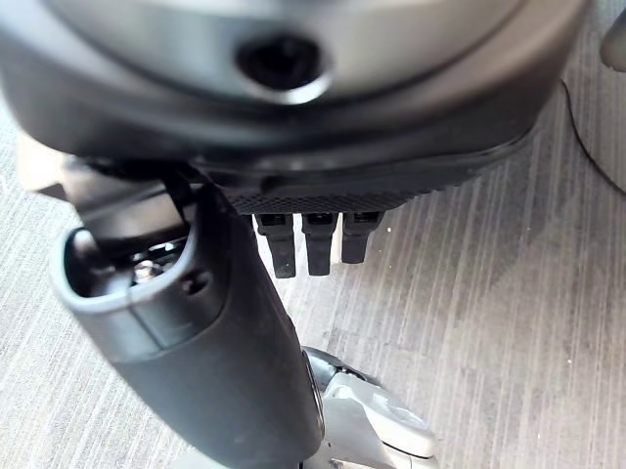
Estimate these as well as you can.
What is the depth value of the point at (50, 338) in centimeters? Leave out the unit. 64.9
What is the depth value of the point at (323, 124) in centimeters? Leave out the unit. 5.6
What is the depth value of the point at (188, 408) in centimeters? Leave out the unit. 7.5
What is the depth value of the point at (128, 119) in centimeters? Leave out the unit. 5.0
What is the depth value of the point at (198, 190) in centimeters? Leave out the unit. 6.7
